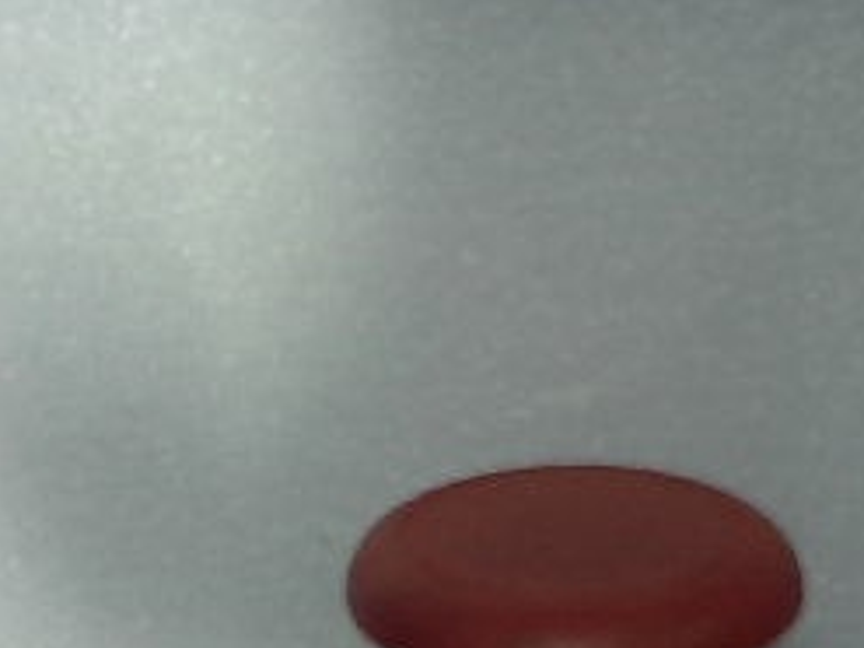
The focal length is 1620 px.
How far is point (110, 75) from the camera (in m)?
0.160
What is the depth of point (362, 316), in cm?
16.3
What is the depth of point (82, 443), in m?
0.165
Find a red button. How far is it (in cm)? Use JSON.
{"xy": [585, 597], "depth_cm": 13.7}
